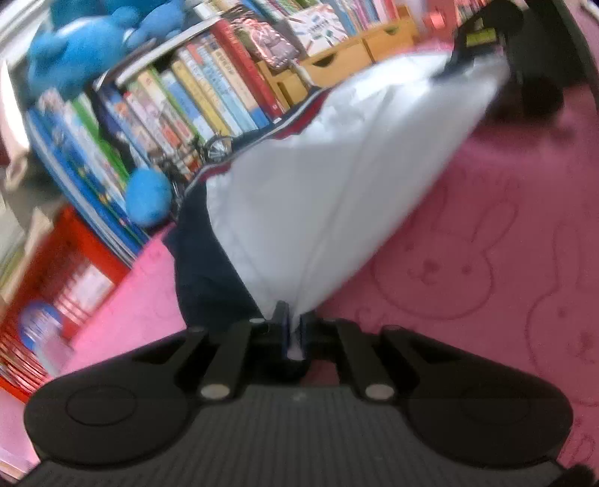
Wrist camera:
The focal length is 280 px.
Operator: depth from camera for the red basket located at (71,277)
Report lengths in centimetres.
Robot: Looks like 28.9 cm.
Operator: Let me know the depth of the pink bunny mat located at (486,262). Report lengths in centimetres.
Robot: Somewhere near 12.9 cm.
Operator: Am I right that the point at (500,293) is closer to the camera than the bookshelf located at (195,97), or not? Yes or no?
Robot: Yes
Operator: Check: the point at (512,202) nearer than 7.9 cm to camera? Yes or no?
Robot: No
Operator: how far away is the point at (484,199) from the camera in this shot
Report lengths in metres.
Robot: 0.158 m.
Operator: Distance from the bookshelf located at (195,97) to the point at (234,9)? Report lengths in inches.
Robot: It's about 7.7 in.
